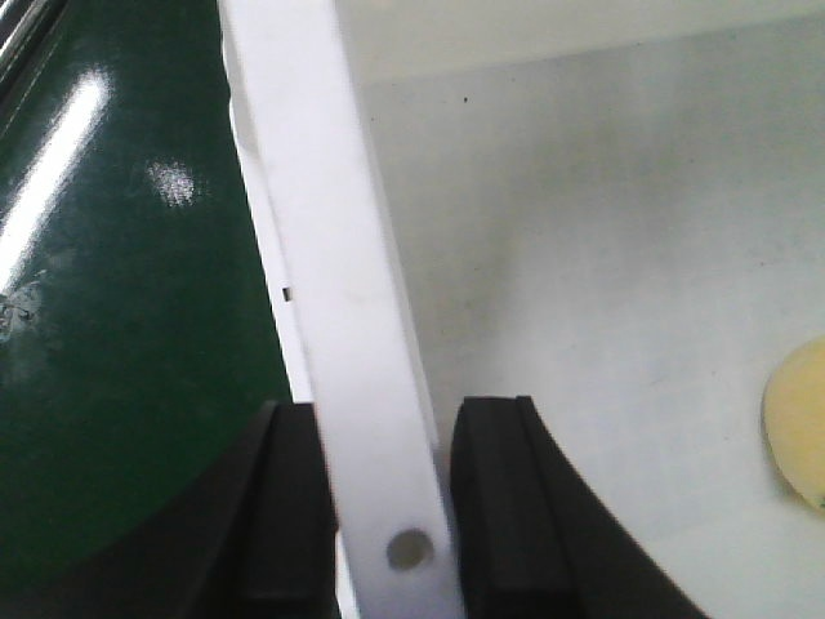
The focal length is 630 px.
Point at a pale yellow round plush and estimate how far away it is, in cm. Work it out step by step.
Pixel: (794, 393)
Opposite edges: (794, 351), (794, 488)
Size in pixels = 488 - 351 = 137 px
Actual size ~ 6.9 cm
Distance = focal length * actual size / size in pixels = 630 * 6.9 / 137 = 31.7 cm
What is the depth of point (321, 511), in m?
0.08
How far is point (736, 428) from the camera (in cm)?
33.6
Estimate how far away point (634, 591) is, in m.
0.07
